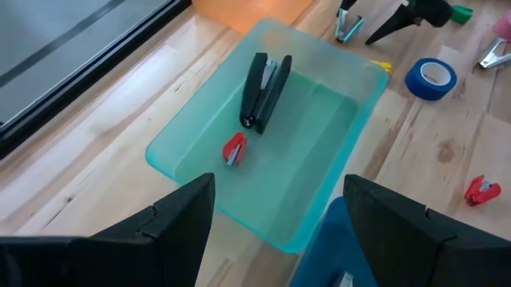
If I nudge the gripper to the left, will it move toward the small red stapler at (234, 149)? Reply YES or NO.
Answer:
YES
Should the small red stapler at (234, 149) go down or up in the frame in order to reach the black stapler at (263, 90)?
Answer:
up
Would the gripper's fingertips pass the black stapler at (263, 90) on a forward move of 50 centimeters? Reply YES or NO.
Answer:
YES
